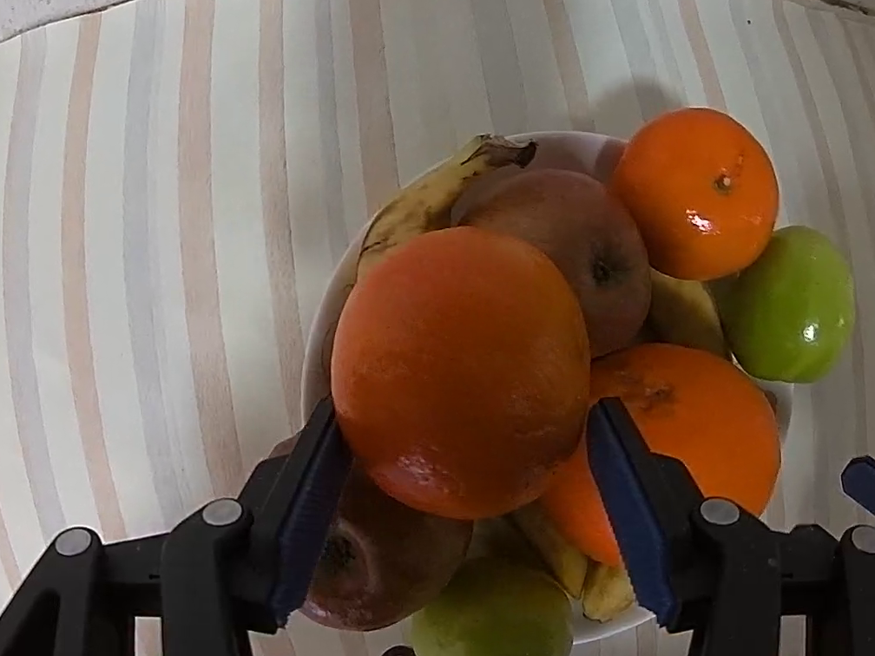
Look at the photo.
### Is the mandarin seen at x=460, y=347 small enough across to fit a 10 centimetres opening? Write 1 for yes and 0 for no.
1

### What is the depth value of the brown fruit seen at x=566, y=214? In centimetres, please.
14.9 centimetres.

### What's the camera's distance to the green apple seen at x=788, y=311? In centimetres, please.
16.7 centimetres.

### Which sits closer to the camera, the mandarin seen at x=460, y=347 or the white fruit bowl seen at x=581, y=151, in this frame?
The mandarin.

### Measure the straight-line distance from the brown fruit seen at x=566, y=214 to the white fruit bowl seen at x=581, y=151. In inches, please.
2.5 inches.

